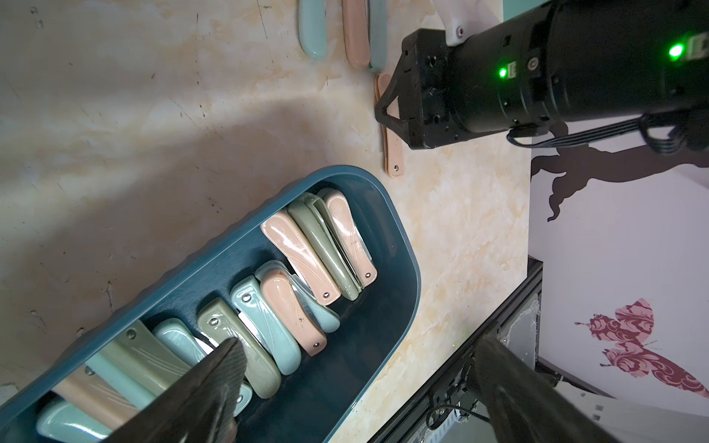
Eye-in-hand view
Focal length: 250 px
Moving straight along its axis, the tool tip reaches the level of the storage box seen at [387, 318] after 111 mm.
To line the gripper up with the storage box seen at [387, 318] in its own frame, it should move 30 mm right and 105 mm down.
